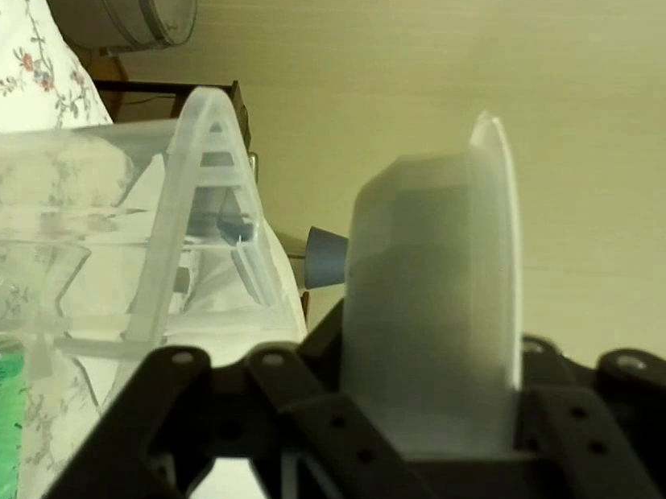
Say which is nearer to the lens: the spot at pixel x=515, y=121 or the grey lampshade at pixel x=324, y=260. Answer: The grey lampshade at pixel x=324, y=260
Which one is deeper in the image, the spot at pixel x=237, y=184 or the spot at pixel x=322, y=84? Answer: The spot at pixel x=322, y=84
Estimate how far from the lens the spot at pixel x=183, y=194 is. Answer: 0.18 metres
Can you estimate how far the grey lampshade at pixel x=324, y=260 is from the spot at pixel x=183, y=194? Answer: 1.65 metres
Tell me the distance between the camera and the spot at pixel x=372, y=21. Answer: 2.02 metres
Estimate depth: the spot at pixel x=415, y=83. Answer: 2.26 metres
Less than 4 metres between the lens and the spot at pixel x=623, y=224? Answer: Yes
